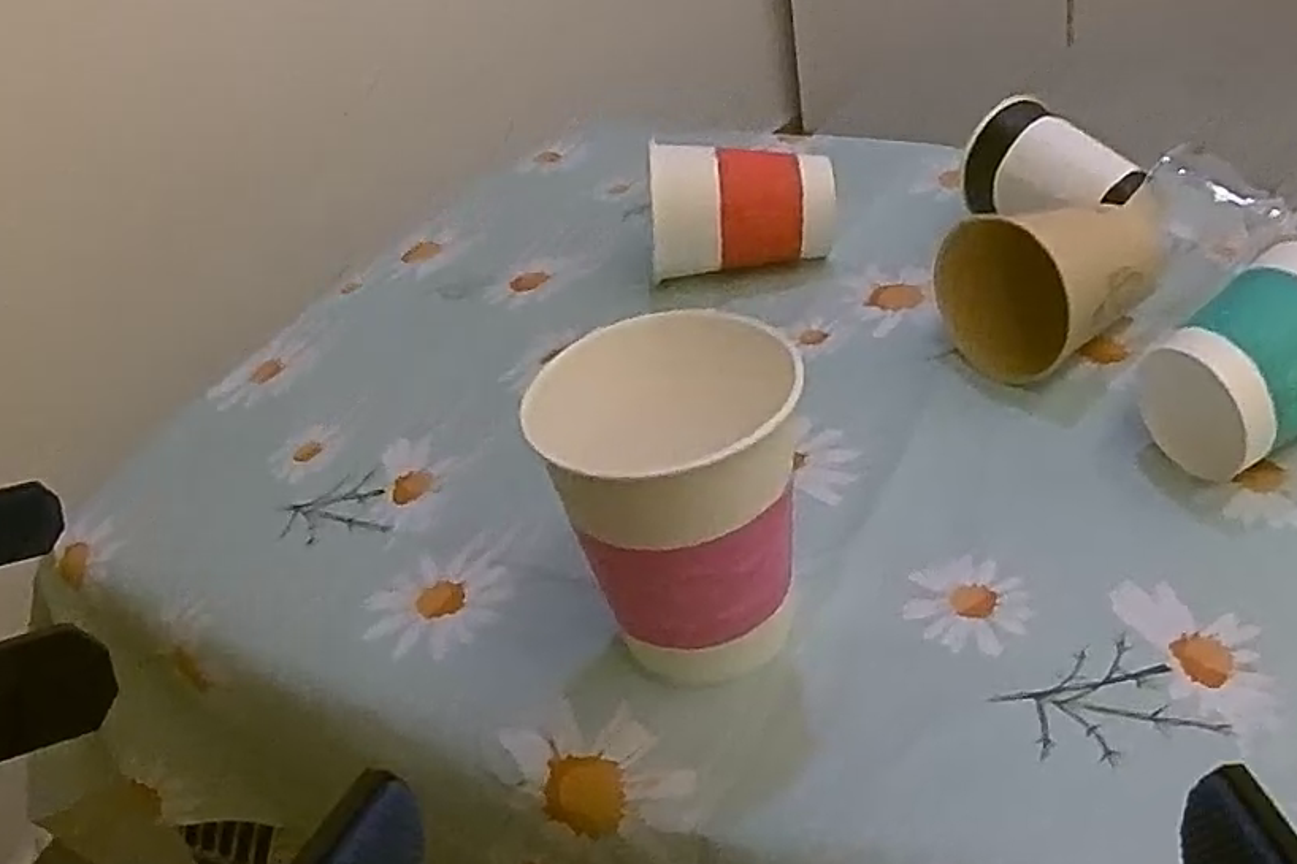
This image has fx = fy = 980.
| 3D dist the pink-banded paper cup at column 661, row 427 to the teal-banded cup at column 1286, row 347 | 21.5 centimeters |
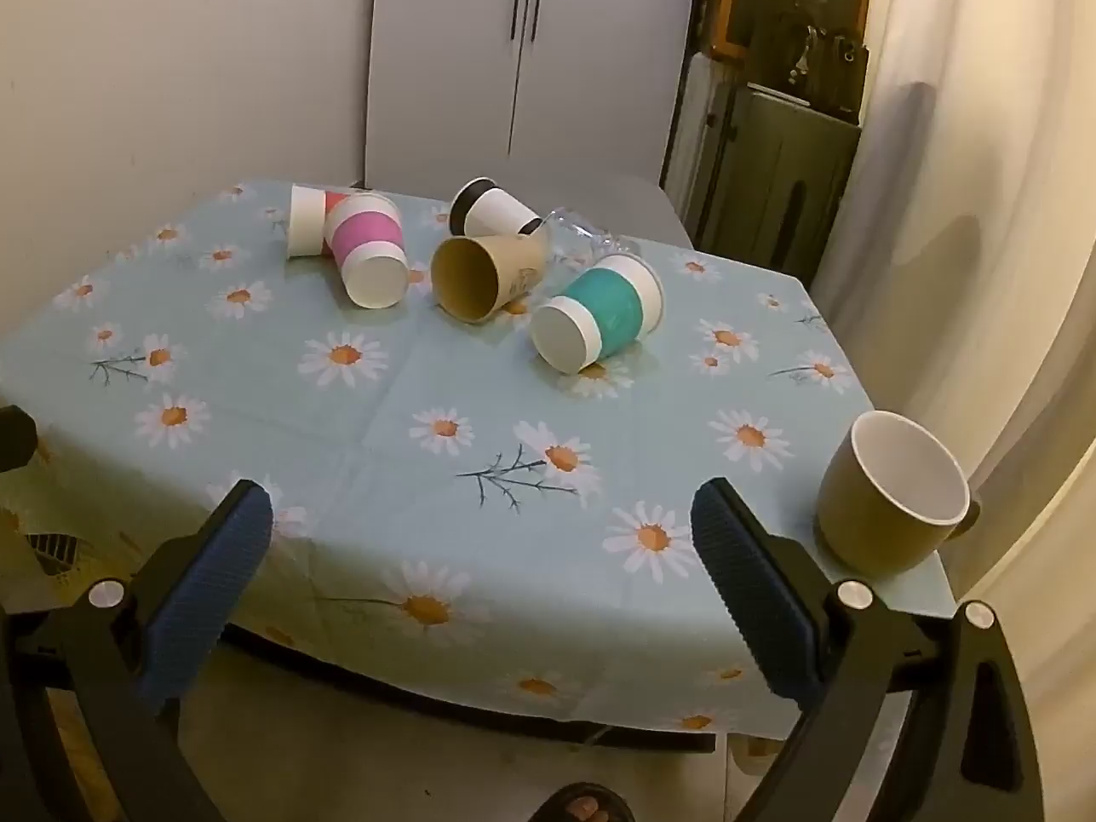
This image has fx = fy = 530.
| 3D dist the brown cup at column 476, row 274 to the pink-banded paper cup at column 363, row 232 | 10.1 centimeters |
